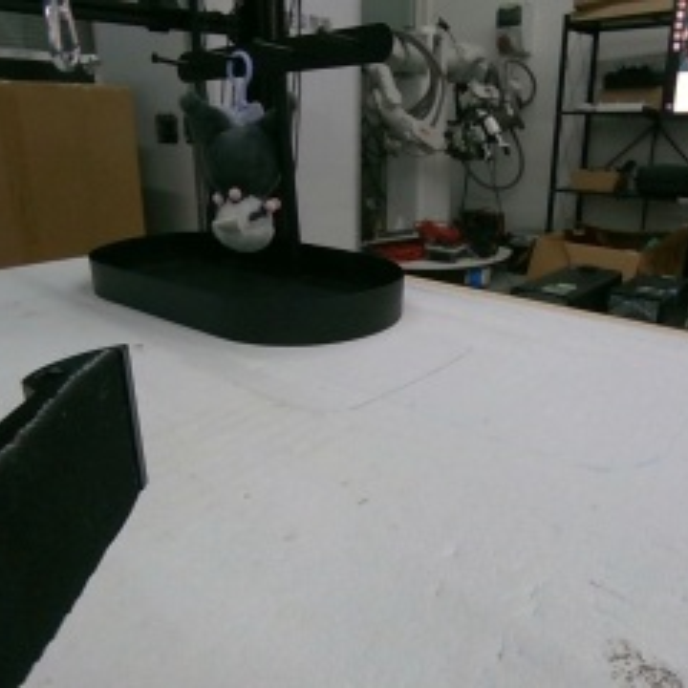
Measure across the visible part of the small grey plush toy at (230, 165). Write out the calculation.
Physical span ≈ 10.6 cm
Edges: (230, 113), (230, 247)
Span in the image = 247 − 113 = 134 px
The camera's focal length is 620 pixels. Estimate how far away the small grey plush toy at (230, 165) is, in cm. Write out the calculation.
Depth = focal length × physical span / span in the image = 620 × 10.6 / 134 = 49.0 cm
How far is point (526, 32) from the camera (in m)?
3.112
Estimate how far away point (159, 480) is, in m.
0.249
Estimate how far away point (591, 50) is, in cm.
300.5
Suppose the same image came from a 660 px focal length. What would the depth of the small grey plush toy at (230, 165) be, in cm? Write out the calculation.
Depth = focal length × physical span / span in the image = 660 × 10.6 / 134 = 52.2 cm
